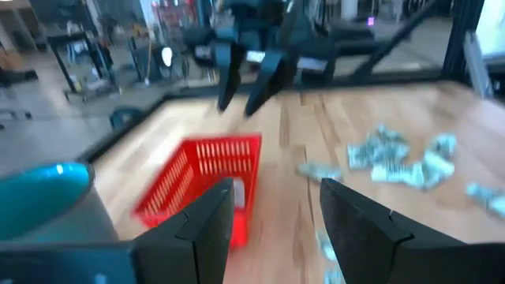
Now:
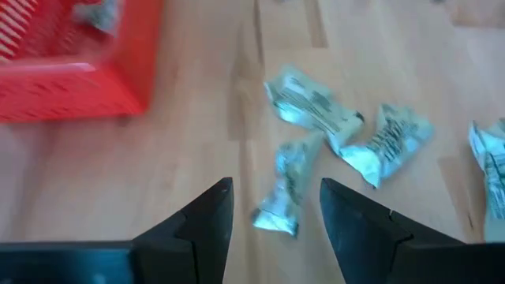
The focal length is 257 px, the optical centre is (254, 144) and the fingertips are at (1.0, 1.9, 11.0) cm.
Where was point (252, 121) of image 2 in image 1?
[309, 259]
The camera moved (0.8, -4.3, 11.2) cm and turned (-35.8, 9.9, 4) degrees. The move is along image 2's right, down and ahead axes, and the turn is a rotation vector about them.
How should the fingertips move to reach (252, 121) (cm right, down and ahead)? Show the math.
Same point in image 1: (309, 259)
Lens distortion: small, but the shift is too small to rely on once the turn is undone
Estimated depth ≈ 14.6 cm
Right of the camera = (x - centre x) × depth / focal length = (252 - 254) × 14.6 / 257 = -0.1 cm
Down from the camera = (y - centre y) × depth / focal length = (121 - 144) × 14.6 / 257 = -1.3 cm
Offset = (right, down, depth) - fingertips = (-0.1, -1.3, 14.6) - (1.0, 1.9, 11.0) = (-1.1, -3.2, 3.6) cm
Between the fingers? no
